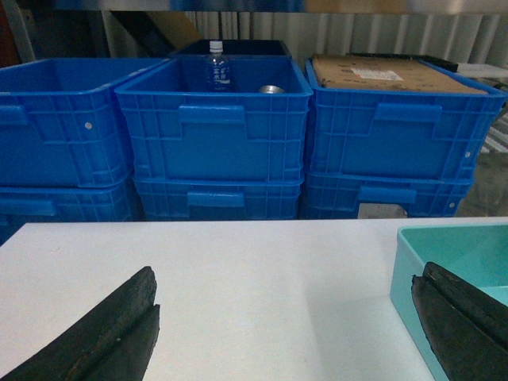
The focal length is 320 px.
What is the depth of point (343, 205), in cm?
64.4
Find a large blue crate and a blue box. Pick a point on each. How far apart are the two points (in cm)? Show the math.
Large blue crate: pixel (242, 134), depth ≈ 53.2 cm
Blue box: pixel (175, 200), depth ≈ 60.0 cm
Gap in the image plane ≈ 16.9 cm
Depth gap = 60.0 - 53.2 = 6.8 cm
Total distance = √(gap in the image plane² + depth gap²) = √(16.9² + 6.8²) = 18.2 cm
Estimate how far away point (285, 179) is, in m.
0.579
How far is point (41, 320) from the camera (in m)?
0.388
